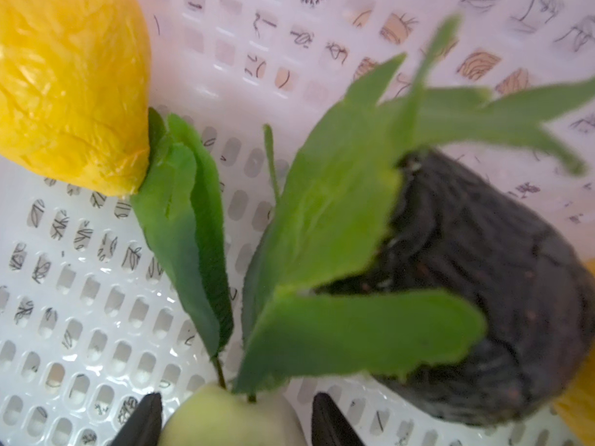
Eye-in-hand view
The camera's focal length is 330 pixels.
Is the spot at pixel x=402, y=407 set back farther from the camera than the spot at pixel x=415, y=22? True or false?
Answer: True
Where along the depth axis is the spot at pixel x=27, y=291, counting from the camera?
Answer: 10.2 centimetres
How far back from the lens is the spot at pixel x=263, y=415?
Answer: 8.0 centimetres
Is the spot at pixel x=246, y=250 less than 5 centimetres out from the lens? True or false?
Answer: False
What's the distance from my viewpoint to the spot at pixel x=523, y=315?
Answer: 7.0 centimetres
